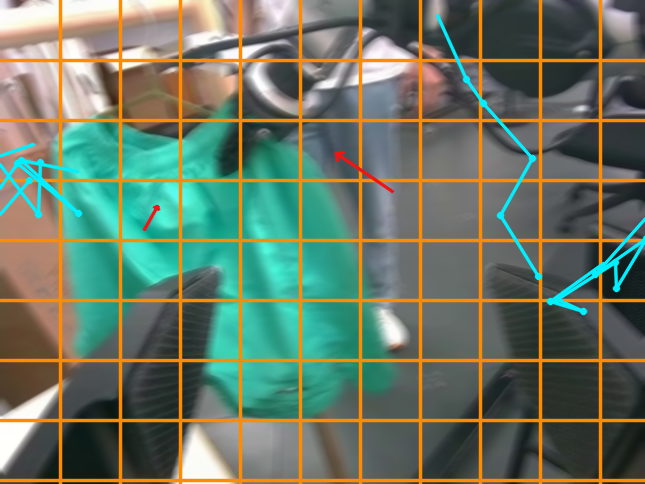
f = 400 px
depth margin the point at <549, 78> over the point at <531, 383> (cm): 16.9
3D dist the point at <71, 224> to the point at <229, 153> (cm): 16.6
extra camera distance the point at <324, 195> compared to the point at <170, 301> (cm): 31.2
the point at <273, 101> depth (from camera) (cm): 33.3
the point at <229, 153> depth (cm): 37.0
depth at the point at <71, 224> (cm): 37.5
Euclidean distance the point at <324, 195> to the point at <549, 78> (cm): 20.7
